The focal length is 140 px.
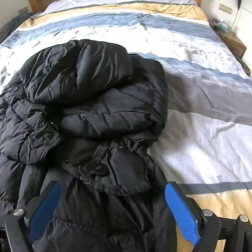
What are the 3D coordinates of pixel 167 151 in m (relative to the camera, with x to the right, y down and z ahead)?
(0.092, 0.055, 0.308)

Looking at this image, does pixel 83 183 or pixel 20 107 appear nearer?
pixel 83 183

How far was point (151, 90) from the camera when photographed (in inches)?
11.79

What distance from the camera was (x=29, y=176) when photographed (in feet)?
0.72

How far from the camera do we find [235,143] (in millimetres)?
323

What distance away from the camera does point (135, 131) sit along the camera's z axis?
0.27m

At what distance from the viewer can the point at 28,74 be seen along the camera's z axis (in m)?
0.33

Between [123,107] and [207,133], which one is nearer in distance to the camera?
[123,107]

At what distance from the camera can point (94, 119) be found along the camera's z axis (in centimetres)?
27.1

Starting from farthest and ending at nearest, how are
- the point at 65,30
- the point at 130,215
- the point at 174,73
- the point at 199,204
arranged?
1. the point at 65,30
2. the point at 174,73
3. the point at 199,204
4. the point at 130,215

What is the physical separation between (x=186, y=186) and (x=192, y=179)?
2.1 cm

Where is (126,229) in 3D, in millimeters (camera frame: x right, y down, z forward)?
(5, 183, 207)

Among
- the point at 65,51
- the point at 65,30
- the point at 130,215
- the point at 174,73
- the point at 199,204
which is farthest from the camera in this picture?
the point at 65,30

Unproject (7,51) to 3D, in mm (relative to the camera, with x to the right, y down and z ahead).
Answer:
(-791, -559, 645)

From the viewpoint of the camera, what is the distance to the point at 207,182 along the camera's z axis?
272 mm

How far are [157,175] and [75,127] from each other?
17.7 centimetres

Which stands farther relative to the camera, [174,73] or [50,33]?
[50,33]

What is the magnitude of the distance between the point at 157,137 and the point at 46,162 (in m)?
0.23

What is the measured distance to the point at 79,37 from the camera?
23.60 inches

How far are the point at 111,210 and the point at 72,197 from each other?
7.2cm

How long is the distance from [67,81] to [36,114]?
95 millimetres

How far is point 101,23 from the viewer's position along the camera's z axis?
2.262 ft

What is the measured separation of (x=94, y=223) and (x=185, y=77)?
46.3cm
